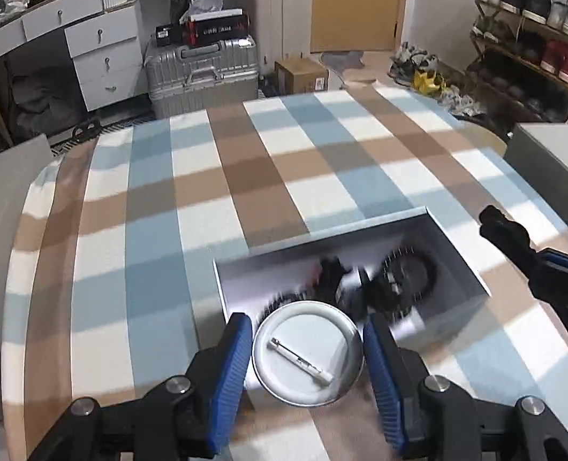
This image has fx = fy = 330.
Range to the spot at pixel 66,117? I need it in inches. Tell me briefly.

The spot at pixel 66,117 sits 54.0 inches from the camera.

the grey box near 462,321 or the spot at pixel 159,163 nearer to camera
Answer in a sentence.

Comparing how far the grey box near 462,321 and the spot at pixel 159,163 are from the camera, the nearer is the grey box near 462,321.

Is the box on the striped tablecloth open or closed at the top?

Open at the top

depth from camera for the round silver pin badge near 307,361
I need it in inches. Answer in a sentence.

The round silver pin badge near 307,361 sits 4.5 inches from the camera.

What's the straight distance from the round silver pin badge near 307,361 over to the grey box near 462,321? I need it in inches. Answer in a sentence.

Measured point to point, the round silver pin badge near 307,361 and the grey box near 462,321 are 6.5 inches apart.

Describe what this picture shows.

A gripper with blue fingertips holds a small item above a table with a brown, blue and white cloth, where a box with dark objects inside sits, with drawers, a suitcase and shoes in the background.

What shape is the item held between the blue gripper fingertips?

Round, like a disc

